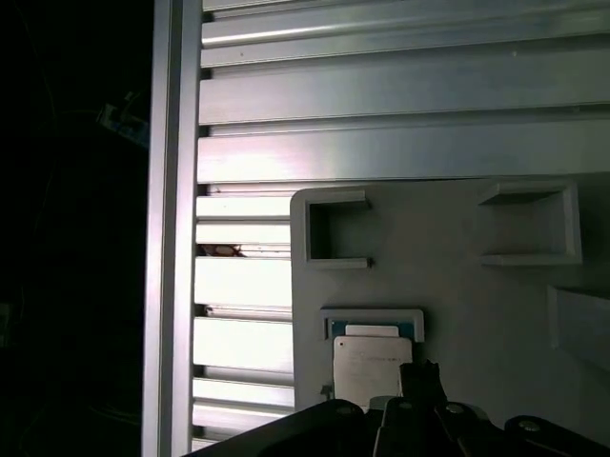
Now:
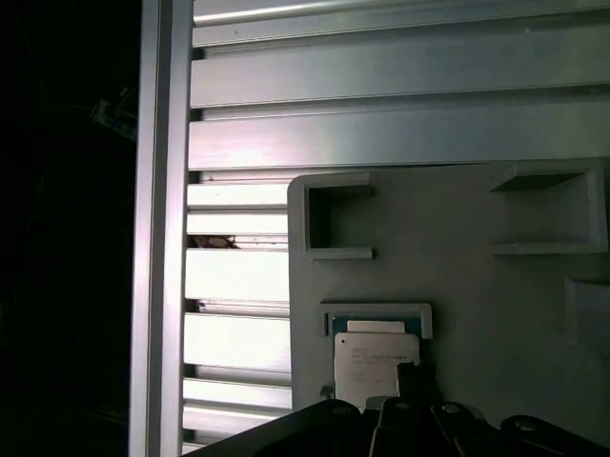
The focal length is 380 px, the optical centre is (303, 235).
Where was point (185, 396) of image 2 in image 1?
[194, 395]
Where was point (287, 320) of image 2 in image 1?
[290, 324]
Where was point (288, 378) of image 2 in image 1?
[290, 378]
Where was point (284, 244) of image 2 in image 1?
[287, 252]
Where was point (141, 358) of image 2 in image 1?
[153, 359]
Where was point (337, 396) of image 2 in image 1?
[337, 395]
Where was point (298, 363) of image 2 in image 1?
[300, 364]
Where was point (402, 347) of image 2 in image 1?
[396, 350]
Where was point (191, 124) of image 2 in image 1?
[199, 140]
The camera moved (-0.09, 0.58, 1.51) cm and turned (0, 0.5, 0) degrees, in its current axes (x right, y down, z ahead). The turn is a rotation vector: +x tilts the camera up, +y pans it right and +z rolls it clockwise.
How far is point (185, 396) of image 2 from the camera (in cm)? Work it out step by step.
Same point in image 1: (194, 395)
Lens distortion: small
With the camera's turn undone = (194, 395) rotated by (0, -0.5, 0) degrees = (190, 395)
Disparity in x = 190 - 185 = 5 px, too small to triangulate
Depth: about 22.8 cm
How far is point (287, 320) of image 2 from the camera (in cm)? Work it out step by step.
Same point in image 1: (290, 324)
Lens distortion: small
With the camera's turn undone = (290, 324) rotated by (0, -0.5, 0) degrees = (287, 324)
Disparity in y = 324 - 320 = 4 px, too small to triangulate
Depth: about 21.5 cm
